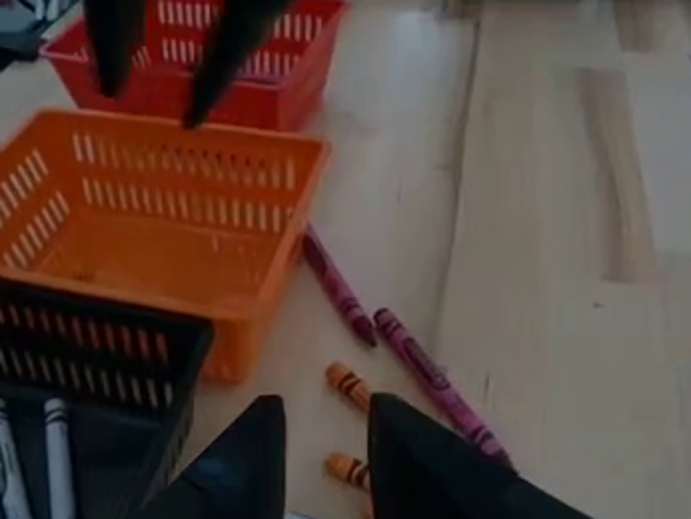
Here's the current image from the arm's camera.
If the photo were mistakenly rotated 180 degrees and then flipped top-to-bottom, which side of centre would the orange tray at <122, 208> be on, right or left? right
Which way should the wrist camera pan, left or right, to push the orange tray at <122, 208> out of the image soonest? right
